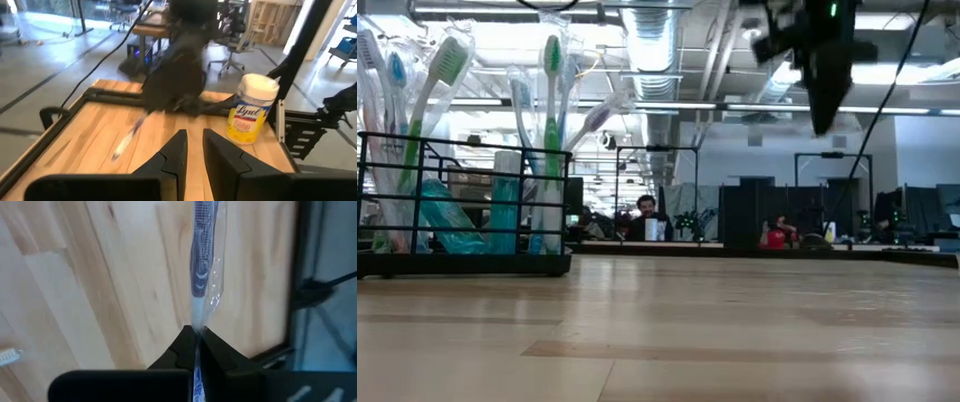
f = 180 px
Pixel x=271, y=288 sits 0.352 metres from the camera.
Judging by eye, pixel x=11, y=272 is 0.192 metres from the camera.
When pixel x=300, y=366 and pixel x=180, y=286 are compared by camera distance, the farther is pixel x=300, y=366.
